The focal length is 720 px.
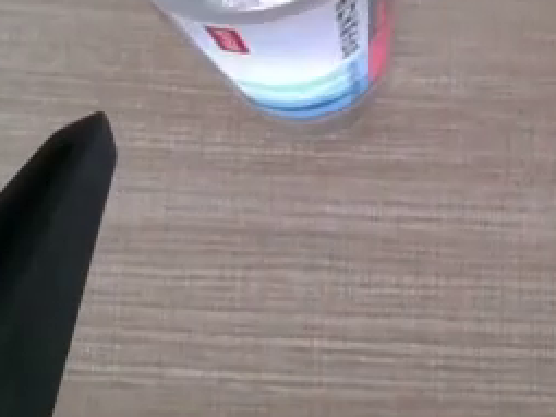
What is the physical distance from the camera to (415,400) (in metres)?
0.264

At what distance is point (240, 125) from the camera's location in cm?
27.4

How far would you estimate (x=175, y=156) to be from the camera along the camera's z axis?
27.7 centimetres

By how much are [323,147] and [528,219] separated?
81mm

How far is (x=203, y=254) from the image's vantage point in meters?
0.274

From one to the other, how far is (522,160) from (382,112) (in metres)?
0.055

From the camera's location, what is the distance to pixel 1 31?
28.7 cm

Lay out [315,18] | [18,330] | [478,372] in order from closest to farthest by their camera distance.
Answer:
[18,330] < [315,18] < [478,372]

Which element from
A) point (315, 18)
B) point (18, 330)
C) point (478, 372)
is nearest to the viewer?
point (18, 330)

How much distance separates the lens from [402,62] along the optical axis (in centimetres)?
26.9

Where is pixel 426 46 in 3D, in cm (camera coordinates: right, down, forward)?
(5.7, -6.2, 26.8)

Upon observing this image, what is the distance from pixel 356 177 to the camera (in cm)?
26.9

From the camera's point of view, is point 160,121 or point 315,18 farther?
point 160,121

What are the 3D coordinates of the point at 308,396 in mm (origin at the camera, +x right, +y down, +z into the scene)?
(12, 69, 268)

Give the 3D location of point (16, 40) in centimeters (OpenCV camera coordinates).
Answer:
(-10.1, -6.6, 28.6)

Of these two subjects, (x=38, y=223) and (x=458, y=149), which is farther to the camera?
(x=458, y=149)

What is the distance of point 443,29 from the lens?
267 millimetres

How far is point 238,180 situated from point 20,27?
0.106 meters

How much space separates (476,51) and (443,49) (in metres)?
0.012

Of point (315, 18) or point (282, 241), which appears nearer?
point (315, 18)

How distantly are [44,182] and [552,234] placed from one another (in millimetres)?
207

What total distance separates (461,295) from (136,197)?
0.127m

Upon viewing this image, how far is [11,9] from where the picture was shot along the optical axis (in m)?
0.287
